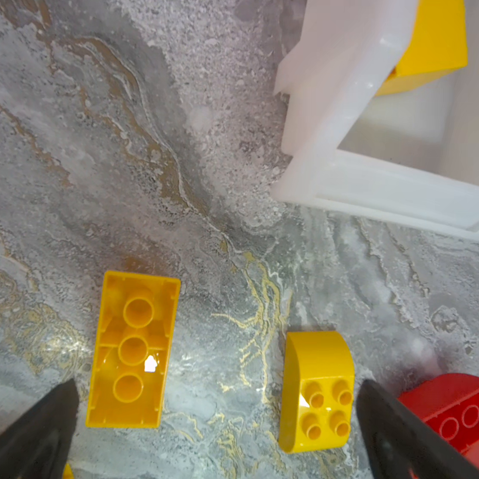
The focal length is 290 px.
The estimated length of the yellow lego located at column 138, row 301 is 6.5cm.
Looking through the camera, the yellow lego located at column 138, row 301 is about 12.8cm away.
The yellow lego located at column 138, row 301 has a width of 3.2cm.
